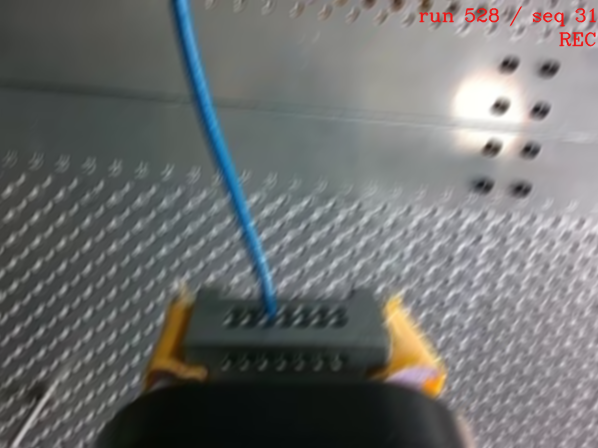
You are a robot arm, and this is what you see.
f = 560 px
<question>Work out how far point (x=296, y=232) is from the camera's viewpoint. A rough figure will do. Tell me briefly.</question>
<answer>It's roughly 45 cm from the lens.</answer>
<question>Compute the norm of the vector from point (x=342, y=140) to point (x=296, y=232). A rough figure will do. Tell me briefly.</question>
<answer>The distance is about 8 cm.</answer>
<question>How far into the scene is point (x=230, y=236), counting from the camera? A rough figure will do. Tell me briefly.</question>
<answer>It's about 45 cm away.</answer>
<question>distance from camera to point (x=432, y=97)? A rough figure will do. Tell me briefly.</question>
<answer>Depth: 43 cm.</answer>
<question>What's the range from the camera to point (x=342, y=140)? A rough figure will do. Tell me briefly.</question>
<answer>43 cm from the camera.</answer>
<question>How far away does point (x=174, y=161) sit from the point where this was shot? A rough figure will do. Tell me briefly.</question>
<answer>Maybe 43 cm.</answer>
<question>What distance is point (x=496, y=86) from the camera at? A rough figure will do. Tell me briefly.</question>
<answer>Roughly 43 cm.</answer>
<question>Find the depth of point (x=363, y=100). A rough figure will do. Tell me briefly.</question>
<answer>Roughly 43 cm.</answer>
